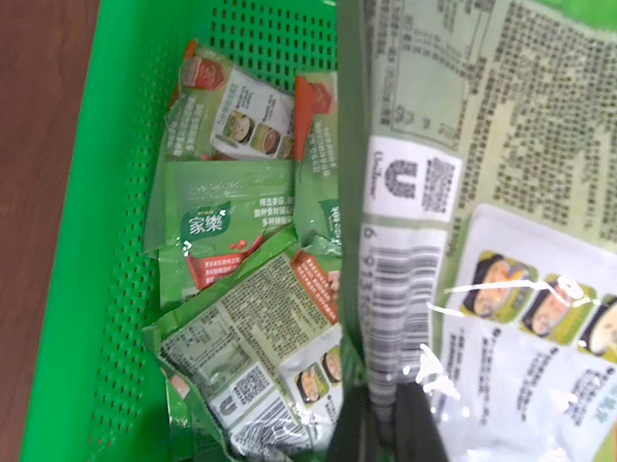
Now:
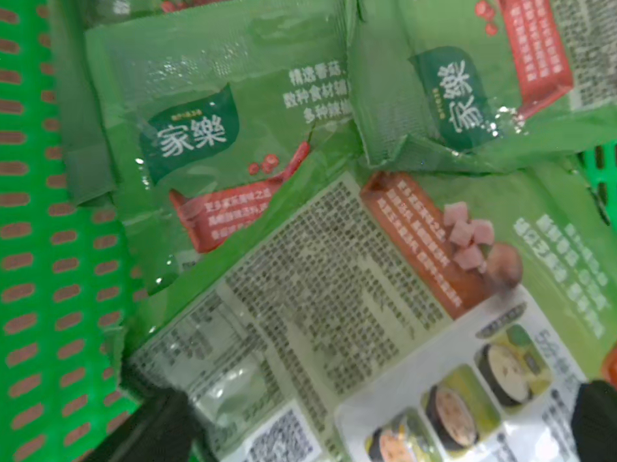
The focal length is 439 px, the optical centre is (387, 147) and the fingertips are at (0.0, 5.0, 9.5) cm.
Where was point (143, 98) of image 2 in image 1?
[186, 201]
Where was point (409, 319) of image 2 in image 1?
[312, 324]
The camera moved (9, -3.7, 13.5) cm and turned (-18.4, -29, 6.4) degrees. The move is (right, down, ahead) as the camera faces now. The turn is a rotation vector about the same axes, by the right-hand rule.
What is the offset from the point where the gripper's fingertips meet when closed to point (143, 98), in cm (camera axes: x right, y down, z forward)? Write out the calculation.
Same point in image 1: (186, 201)
Lens distortion: small
Without the rotation = (186, 201) rotated by (18.4, 29, -6.4) degrees = (420, 66)
Parallax in x = 420 - 143 = 277 px
Pixels from centre = 420 - 387 = 33 px
Depth = (focal length * move right - pixels from centre * move ahead) / parallax = (439 * 9 - 33 * 13.5) / 277 = (3951 - 445.5) / 277 = 3505.5 / 277 = 12.7 cm
Right of the camera = (x - centre x) * depth / focal length = (143 - 387) * 12.7 / 439 = -7.1 cm
Down from the camera = (y - centre y) * depth / focal length = (98 - 147) * 12.7 / 439 = -1.4 cm
From the fingertips = (right, down, depth) - fingertips = (-7.1, -1.4, 12.7) - (0.0, 5.0, 9.5) = (-7.1, -6.4, 3.2) cm
Between the fingers? no
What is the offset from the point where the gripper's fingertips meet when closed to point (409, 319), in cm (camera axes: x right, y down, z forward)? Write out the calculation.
Same point in image 1: (312, 324)
Lens distortion: small
Without the rotation = (312, 324) rotated by (18.4, 29, -6.4) degrees = (552, 171)
Parallax in y = 171 - 319 = -148 px
Pixels from centre = 171 - 147 = 24 px
Depth = (focal length * move down - pixels from centre * move ahead) / parallax = (439 * (-3.7) - 24 * 13.5) / (-148) = (-1624.3 - 324) / (-148) = -1948.3 / (-148) = 13.2 cm
Right of the camera: about 0.7 cm
Down from the camera: about 4.8 cm
From the fingertips = (right, down, depth) - fingertips = (0.7, 4.8, 13.2) - (0.0, 5.0, 9.5) = (0.7, -0.2, 3.7) cm
Between the fingers? no
